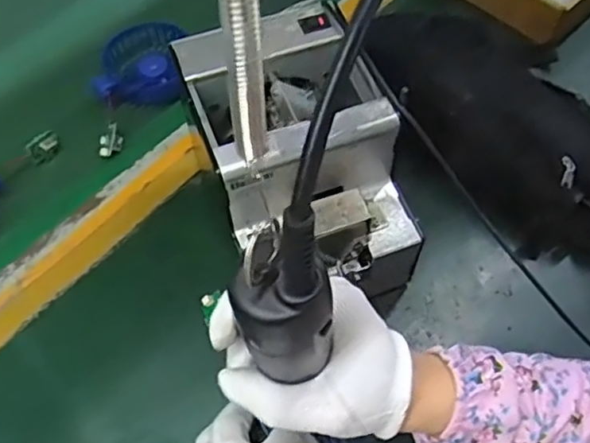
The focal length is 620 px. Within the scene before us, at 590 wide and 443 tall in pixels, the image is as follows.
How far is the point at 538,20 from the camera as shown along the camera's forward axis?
0.567 m

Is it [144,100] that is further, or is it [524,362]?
[144,100]

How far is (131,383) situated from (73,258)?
0.119 meters

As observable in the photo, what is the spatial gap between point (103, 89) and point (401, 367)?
1.296 feet

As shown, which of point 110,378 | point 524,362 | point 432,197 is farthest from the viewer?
point 432,197

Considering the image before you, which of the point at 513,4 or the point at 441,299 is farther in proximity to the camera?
the point at 513,4

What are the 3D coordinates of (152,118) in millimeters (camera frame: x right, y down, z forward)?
(-130, -94, 573)

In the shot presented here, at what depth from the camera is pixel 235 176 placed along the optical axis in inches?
15.17

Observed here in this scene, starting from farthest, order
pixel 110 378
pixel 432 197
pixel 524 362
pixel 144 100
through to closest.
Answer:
pixel 144 100, pixel 432 197, pixel 110 378, pixel 524 362

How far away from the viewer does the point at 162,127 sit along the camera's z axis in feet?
1.878

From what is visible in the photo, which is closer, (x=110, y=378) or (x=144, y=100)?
(x=110, y=378)

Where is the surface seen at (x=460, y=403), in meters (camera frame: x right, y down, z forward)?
(0.090, 0.099, 0.329)

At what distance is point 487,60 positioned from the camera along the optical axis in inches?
20.10

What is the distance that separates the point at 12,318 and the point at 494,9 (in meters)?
0.513

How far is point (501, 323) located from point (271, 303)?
12.08 inches

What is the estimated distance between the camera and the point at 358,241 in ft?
1.360

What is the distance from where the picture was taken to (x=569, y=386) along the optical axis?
0.355m

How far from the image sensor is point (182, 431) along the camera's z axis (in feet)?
1.426

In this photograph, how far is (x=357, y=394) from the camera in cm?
29.6

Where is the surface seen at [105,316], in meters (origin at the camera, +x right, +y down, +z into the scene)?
(-0.146, 0.073, 0.479)

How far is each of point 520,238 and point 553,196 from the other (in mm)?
44

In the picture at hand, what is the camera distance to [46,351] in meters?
0.472

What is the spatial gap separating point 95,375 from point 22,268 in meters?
0.114
